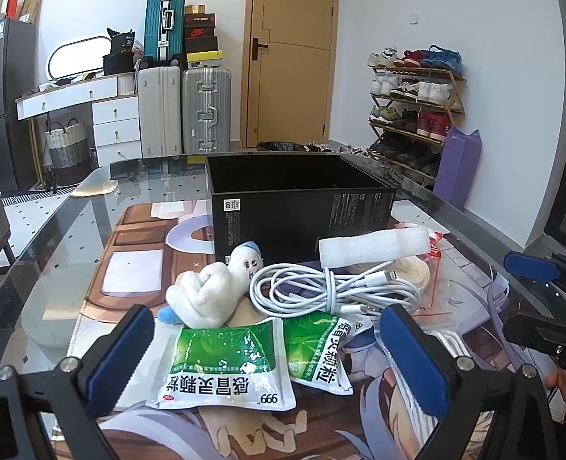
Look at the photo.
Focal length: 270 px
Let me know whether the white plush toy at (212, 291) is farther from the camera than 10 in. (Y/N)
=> N
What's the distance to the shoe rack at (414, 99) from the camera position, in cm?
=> 135.5 cm
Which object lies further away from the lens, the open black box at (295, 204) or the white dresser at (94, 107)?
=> the white dresser
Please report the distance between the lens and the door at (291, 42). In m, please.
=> 2.071 m
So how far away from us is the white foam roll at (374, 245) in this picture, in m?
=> 0.195 m
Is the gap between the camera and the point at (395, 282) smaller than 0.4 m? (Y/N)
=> Y
